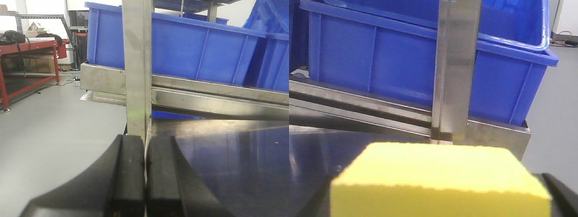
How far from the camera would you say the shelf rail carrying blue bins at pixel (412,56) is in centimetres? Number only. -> 58.1
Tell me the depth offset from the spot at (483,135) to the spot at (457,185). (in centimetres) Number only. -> -52.7
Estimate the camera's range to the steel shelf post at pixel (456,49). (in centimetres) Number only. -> 49.5
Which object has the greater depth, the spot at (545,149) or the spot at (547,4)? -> spot at (545,149)
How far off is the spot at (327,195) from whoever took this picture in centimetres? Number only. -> 10.1
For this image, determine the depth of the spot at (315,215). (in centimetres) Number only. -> 9.3
